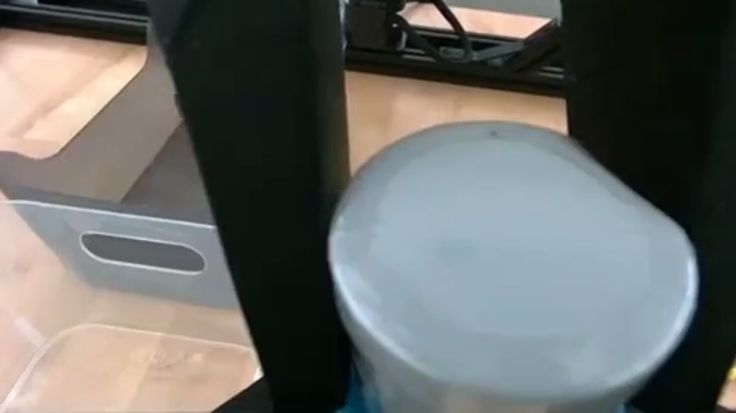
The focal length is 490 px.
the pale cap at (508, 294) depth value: 3.9 centimetres.
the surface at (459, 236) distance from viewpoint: 4.3 centimetres.
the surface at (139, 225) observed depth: 21.2 centimetres.
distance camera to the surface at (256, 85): 4.5 centimetres.
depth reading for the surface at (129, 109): 32.5 centimetres.
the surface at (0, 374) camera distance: 24.1 centimetres.
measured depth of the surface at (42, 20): 48.3 centimetres.
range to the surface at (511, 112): 42.7 centimetres.
